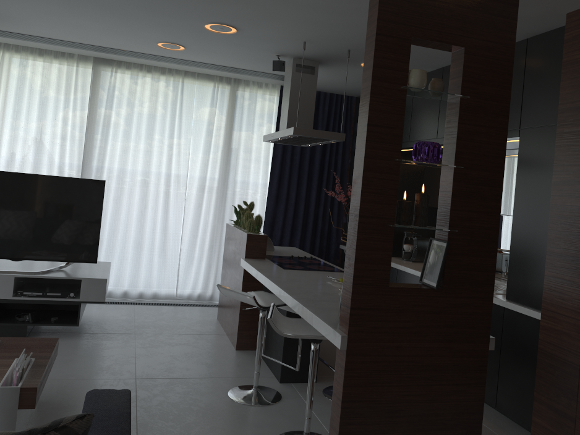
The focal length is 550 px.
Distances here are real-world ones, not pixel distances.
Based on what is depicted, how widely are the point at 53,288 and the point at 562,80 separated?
4.02 meters

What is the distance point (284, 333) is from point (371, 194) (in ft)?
2.94

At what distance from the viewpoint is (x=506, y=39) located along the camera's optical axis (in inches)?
99.2

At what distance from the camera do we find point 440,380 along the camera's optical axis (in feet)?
8.37

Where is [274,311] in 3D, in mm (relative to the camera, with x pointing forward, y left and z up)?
(3044, 86, -514)

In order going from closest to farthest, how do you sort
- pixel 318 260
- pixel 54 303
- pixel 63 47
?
1. pixel 54 303
2. pixel 318 260
3. pixel 63 47

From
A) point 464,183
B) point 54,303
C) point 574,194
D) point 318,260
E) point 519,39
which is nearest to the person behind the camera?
point 464,183

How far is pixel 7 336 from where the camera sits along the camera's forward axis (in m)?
4.37

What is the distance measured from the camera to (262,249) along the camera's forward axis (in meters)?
4.60

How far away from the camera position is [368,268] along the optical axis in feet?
7.90

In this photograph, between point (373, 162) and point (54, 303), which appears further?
point (54, 303)

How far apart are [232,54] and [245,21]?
1058 millimetres

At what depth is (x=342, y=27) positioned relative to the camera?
380 cm

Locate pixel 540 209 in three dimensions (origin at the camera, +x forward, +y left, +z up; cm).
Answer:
(343, -158, 5)

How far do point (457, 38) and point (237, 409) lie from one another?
247 centimetres

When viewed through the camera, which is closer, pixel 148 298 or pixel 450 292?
pixel 450 292

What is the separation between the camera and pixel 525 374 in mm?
3495

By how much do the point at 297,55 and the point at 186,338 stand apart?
2.65 metres

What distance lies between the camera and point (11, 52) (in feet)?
18.2

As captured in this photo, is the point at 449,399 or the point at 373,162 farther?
the point at 449,399

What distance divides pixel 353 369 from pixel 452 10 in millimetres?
1671

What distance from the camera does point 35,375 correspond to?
9.07ft

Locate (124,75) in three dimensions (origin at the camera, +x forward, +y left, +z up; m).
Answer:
(5.85, 1.79, 1.54)
